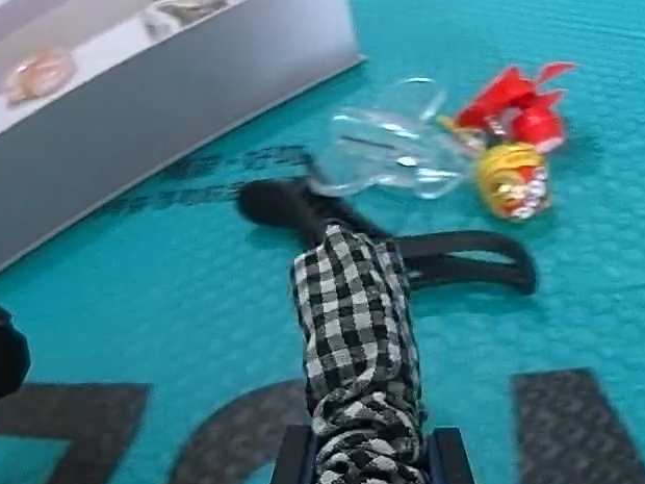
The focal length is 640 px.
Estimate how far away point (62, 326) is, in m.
0.23
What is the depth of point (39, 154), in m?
0.24
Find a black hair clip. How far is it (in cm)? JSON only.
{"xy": [449, 260], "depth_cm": 20.1}
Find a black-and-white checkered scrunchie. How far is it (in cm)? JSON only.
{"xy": [361, 401], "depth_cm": 11.3}
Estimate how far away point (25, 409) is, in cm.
20.2
